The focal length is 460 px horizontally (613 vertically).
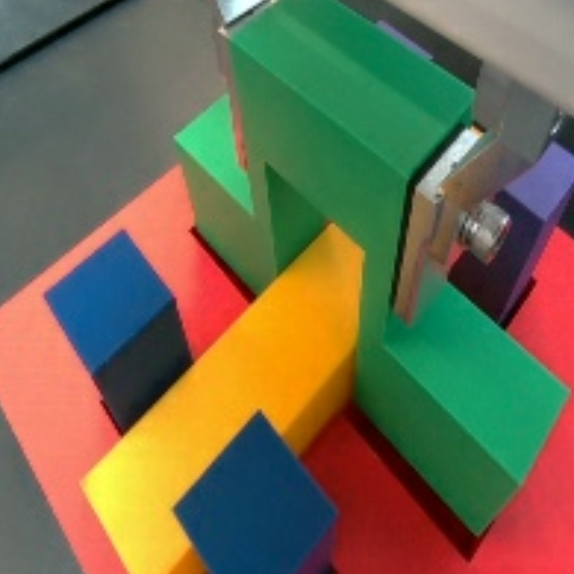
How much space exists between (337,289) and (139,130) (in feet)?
0.739

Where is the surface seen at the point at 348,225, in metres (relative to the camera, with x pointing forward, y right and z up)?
(0.131, 0.018, 0.013)

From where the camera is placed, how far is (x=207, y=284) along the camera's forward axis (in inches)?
8.38

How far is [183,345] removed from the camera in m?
0.158

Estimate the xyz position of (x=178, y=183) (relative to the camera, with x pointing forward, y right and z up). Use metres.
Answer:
(0.242, -0.056, 0.040)

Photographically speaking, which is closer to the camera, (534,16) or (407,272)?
(534,16)

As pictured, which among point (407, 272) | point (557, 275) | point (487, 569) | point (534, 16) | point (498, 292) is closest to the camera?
point (534, 16)

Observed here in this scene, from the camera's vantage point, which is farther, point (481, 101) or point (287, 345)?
point (287, 345)

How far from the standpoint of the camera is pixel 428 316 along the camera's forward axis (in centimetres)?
15.1

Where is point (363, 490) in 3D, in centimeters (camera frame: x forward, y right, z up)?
(16.8, 2.9, -5.7)

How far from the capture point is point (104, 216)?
0.305m

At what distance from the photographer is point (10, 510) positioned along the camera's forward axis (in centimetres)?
22.3

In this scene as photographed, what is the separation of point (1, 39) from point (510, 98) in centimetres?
40.8

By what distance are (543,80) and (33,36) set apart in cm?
41.8

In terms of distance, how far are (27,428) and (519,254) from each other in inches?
7.75

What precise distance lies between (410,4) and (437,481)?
5.01 inches

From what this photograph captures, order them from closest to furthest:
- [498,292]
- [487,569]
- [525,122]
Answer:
[525,122] < [487,569] < [498,292]

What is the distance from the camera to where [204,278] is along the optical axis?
0.214 meters

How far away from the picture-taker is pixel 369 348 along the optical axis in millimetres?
157

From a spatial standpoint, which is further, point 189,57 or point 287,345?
point 189,57

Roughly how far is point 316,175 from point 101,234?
139 millimetres

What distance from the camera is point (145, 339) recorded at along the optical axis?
14.1cm

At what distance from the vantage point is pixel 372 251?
0.128m
